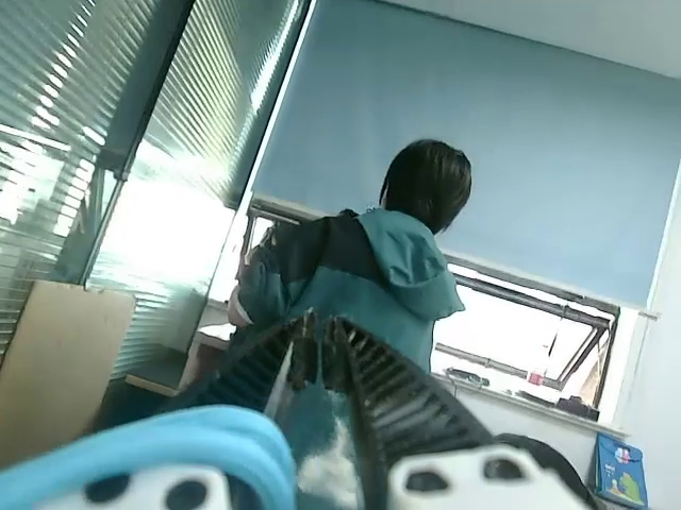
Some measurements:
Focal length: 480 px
| distance between pixel x=501, y=167 and pixel x=297, y=172 (m) | 0.82 |
| distance between pixel x=536, y=106 and pixel x=565, y=363 (m) | 1.06 |
| distance between pixel x=342, y=151 and pixel x=143, y=383 (m) | 1.11 |
| depth to pixel x=342, y=151 (m) | 1.88 |
| pixel x=143, y=383 depth (m) | 1.17 |
| depth to pixel x=479, y=105 (m) | 1.91 |
| sensor-to-pixel x=565, y=363 distance (m) | 2.00 |
| pixel x=501, y=167 depth estimate (m) | 1.92 |
